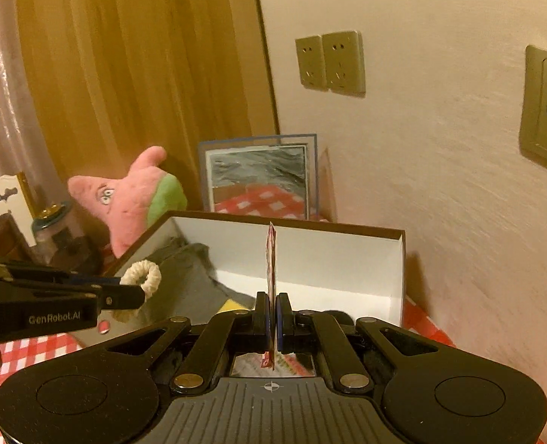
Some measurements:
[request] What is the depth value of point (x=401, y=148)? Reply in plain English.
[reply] That's 302mm.
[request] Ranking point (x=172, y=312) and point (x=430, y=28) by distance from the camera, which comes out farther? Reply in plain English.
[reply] Farther: point (x=172, y=312)
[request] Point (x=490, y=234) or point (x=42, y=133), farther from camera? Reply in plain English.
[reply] That would be point (x=42, y=133).
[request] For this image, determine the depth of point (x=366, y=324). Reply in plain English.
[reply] Roughly 83mm.
